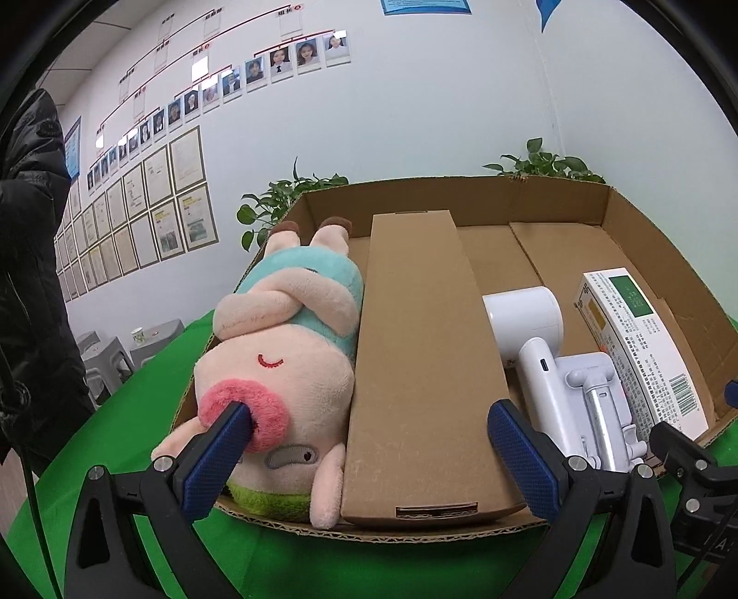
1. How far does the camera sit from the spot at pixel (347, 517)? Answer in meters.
0.100
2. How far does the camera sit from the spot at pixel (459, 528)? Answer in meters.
0.108
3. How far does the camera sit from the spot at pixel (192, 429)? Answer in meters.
0.119
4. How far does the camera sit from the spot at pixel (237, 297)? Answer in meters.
0.157
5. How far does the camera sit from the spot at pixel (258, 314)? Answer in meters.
0.152
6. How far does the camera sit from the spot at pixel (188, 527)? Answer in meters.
0.043
